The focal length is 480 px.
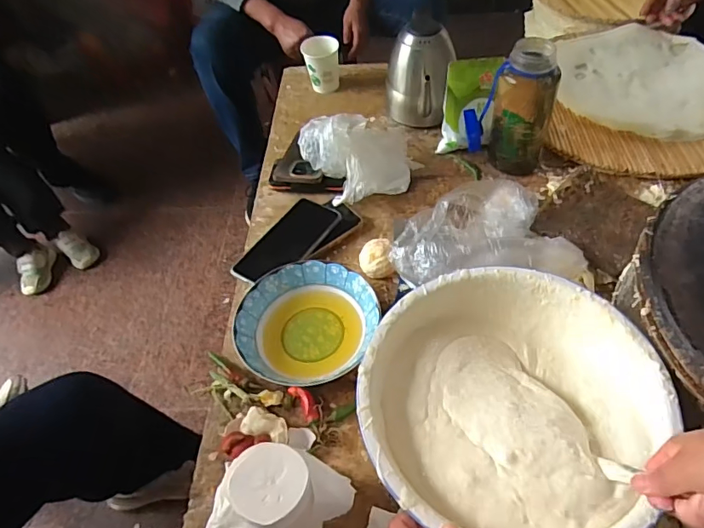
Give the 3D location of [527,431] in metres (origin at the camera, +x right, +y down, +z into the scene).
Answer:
(0.162, 0.154, 0.432)

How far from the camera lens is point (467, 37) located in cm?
222.6

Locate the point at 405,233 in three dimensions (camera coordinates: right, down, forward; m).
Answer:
(0.073, -0.040, 0.644)

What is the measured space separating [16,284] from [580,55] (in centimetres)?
146.1

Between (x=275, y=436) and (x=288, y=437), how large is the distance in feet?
0.05

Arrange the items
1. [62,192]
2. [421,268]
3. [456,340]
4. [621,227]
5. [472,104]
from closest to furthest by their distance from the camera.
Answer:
[456,340], [421,268], [621,227], [472,104], [62,192]

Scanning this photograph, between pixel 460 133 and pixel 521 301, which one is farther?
pixel 460 133

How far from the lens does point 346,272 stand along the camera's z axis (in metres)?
0.63

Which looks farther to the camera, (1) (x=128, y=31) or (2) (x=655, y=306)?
(1) (x=128, y=31)

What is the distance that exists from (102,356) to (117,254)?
0.33 meters

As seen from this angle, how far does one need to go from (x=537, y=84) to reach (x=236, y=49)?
0.82 metres

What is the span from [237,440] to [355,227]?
1.113 ft

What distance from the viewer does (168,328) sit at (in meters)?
1.22

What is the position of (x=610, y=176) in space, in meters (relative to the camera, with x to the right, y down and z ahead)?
(0.413, -0.139, 0.735)

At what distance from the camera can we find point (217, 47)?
1.17m

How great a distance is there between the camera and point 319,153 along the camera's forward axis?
2.411 feet

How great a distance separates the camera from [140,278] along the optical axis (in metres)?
1.33

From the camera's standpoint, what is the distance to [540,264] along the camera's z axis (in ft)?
2.03

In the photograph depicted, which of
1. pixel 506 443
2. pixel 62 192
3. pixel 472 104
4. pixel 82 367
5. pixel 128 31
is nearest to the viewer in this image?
pixel 506 443

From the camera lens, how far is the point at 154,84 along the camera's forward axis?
1922 mm

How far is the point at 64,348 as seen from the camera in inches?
47.40

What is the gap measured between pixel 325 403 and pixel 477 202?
1.153 feet

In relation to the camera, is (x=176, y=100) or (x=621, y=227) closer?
(x=621, y=227)
